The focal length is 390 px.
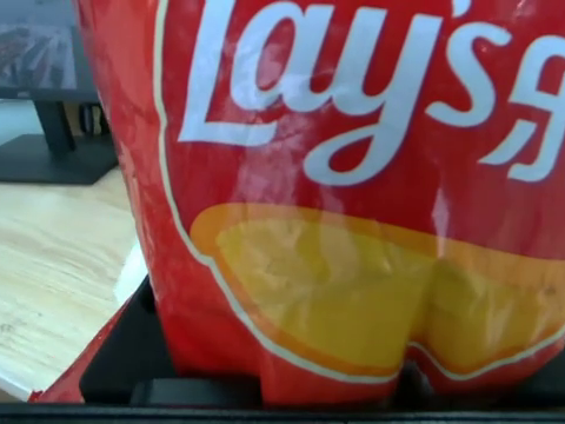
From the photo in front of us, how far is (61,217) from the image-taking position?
447mm

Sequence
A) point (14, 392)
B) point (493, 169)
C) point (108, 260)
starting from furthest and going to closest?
point (108, 260)
point (14, 392)
point (493, 169)

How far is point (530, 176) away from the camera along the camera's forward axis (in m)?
0.054

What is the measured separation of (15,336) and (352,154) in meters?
0.339

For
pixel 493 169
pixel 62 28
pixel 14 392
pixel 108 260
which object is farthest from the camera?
pixel 62 28

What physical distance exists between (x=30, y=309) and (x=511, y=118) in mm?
371

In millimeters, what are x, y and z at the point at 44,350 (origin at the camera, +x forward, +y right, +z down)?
(283, -174, 101)

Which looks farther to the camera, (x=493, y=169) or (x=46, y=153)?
(x=46, y=153)

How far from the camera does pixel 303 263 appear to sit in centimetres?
5.5

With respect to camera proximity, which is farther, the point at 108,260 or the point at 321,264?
the point at 108,260

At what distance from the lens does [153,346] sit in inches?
2.89

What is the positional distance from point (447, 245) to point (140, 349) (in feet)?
0.189

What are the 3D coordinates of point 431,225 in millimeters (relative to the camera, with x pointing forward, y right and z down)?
(54, 21, 2)

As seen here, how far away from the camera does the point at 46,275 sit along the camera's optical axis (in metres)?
0.358

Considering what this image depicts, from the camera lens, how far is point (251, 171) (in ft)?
0.174

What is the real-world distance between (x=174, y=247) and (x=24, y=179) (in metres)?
0.572

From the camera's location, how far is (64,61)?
522mm

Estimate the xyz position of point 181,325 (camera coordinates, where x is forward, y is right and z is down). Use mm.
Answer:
(66, -17, 19)

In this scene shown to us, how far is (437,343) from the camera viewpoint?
0.062 metres

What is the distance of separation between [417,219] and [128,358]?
56 millimetres

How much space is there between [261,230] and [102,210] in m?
0.460

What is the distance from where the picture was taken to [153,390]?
2.45 inches
